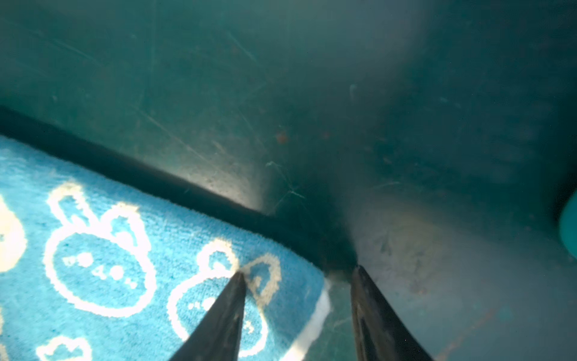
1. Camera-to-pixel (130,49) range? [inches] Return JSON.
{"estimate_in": 2.9}
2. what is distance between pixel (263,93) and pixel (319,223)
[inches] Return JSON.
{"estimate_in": 2.2}
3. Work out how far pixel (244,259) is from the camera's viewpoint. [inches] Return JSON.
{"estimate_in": 3.5}
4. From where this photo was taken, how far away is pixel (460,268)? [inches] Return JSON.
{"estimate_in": 3.7}
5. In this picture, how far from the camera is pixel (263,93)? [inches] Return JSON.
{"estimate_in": 3.0}
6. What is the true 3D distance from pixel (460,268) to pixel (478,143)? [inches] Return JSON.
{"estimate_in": 2.2}
